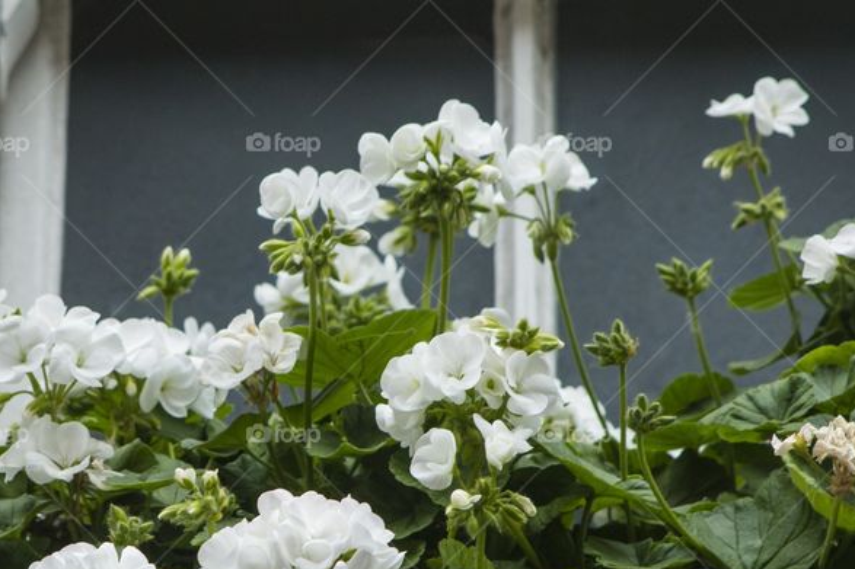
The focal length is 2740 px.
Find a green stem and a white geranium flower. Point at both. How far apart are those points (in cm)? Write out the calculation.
Green stem: pixel (774, 245), depth ~ 169.6 cm
White geranium flower: pixel (302, 562), depth ~ 135.7 cm
Offset in the image plane ~ 35.0 cm
Depth offset = 169.6 - 135.7 = 33.9 cm
Distance = sqrt(offset in the image plane**2 + depth offset**2) = sqrt(35.0**2 + 33.9**2) = 48.7 cm
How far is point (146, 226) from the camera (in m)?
1.923
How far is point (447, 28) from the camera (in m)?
1.974
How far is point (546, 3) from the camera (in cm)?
197.4
